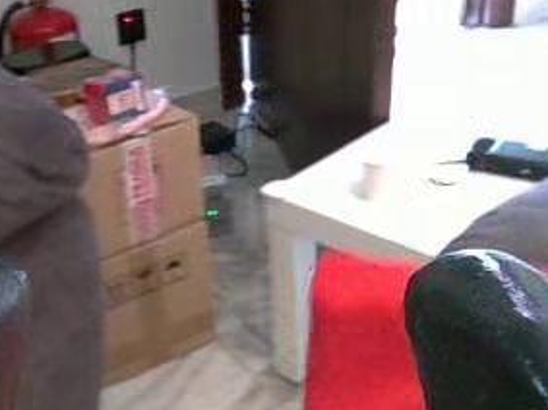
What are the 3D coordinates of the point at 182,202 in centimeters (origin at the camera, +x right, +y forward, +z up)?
(-13.8, 118.1, 0.5)

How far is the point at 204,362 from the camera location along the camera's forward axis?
1.267 metres

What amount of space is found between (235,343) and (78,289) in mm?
466

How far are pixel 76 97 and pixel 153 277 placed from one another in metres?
0.296

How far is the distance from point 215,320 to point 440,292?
50.39 inches

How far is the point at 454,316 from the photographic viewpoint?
0.093 meters

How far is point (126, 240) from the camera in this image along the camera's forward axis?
113.8cm

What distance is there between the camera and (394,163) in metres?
1.131

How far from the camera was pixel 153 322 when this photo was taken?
1.224 metres

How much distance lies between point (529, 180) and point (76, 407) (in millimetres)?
653

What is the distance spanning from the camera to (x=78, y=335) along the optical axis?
3.007 ft

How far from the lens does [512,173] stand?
109.2 cm

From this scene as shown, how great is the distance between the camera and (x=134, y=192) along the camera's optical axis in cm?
111.7

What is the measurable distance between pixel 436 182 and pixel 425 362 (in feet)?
3.282

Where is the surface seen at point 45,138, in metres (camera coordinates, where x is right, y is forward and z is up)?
(-0.239, 0.804, 0.071)

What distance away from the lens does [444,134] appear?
1.202 metres

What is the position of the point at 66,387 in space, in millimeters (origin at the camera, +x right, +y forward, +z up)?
(-254, 935, -224)
